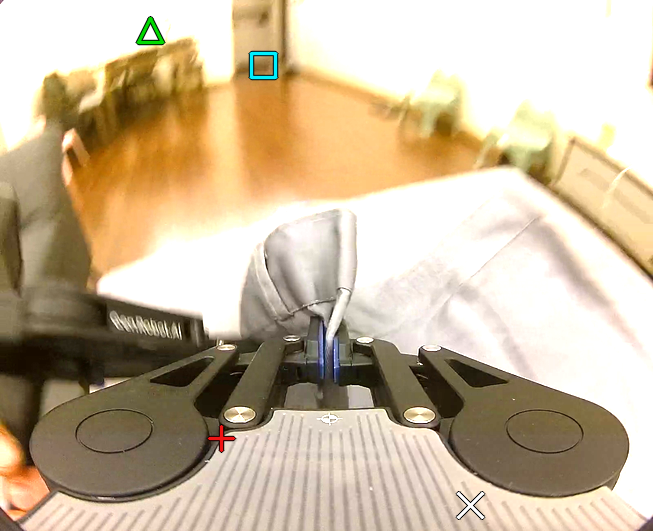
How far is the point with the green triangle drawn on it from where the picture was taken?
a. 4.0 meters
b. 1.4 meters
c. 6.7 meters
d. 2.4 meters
d
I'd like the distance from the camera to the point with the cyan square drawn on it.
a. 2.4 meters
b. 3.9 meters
b
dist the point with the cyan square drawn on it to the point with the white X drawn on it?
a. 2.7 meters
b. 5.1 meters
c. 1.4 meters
b
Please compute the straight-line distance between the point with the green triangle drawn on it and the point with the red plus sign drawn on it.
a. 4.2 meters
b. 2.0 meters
a
